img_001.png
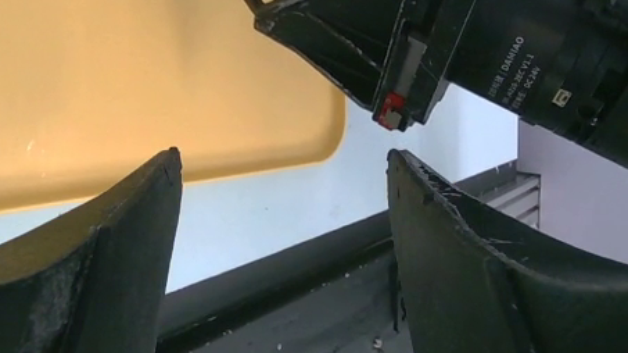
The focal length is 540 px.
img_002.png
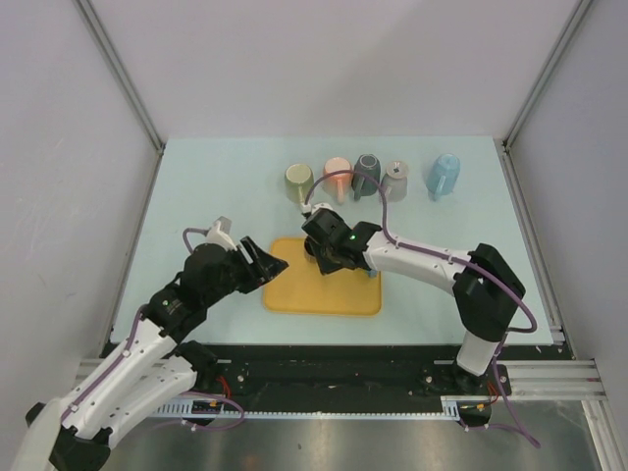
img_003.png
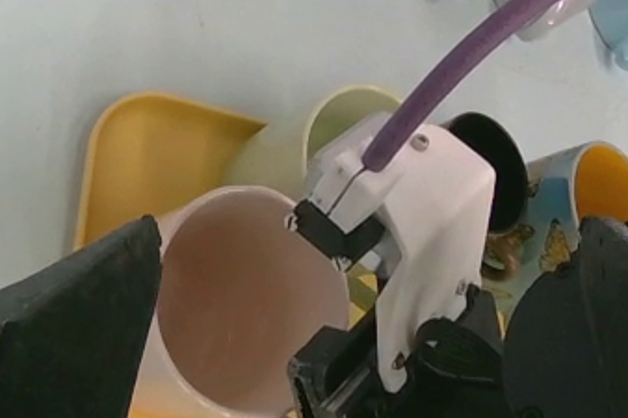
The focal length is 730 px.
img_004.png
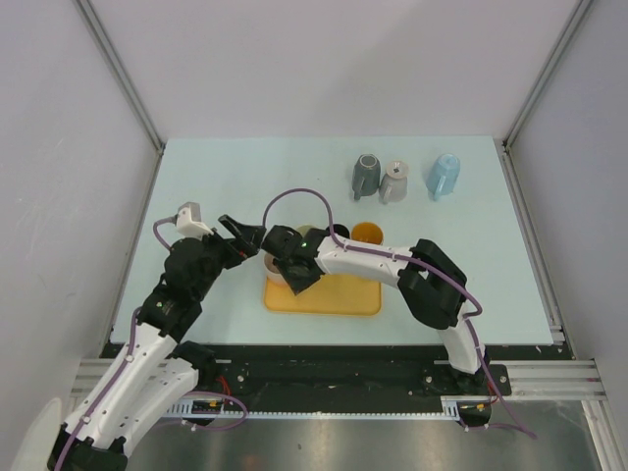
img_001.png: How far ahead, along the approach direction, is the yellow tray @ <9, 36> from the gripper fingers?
10.8 cm
